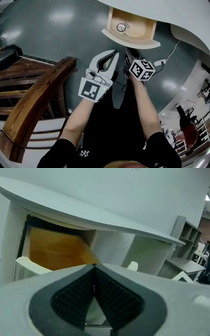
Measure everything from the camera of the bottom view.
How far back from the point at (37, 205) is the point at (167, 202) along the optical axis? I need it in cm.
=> 99.0cm
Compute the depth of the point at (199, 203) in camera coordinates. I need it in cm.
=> 153.6cm
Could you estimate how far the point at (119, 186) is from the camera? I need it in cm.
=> 83.3cm
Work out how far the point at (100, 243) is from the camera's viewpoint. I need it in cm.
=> 104.3cm
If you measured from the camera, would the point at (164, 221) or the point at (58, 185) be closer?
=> the point at (58, 185)
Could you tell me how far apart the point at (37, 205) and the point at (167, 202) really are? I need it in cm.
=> 140.1cm
